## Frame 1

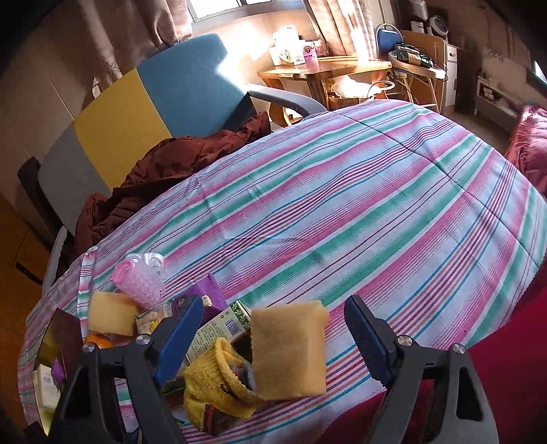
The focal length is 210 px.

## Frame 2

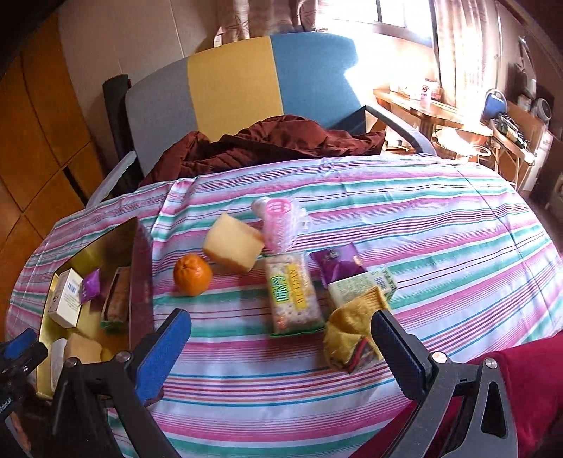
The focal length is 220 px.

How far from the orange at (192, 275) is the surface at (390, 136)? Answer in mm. 1464
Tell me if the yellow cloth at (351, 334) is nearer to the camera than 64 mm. no
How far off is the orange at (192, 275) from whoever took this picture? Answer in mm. 227
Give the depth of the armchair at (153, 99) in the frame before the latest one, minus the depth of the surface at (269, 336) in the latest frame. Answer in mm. 397
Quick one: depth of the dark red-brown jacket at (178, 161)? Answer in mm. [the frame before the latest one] 453
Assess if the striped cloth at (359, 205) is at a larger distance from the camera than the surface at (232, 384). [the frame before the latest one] yes
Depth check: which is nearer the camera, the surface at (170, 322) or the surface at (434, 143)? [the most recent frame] surface at (170, 322)
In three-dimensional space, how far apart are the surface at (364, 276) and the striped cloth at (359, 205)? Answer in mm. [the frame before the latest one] 94
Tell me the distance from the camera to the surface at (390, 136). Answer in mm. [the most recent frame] 1166
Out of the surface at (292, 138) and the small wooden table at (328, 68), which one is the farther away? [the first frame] small wooden table at (328, 68)
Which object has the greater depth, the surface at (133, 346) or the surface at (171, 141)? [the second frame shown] surface at (171, 141)
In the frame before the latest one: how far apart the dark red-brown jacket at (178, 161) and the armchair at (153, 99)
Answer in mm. 480
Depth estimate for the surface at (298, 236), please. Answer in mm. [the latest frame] 301
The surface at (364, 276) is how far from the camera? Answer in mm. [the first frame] 188
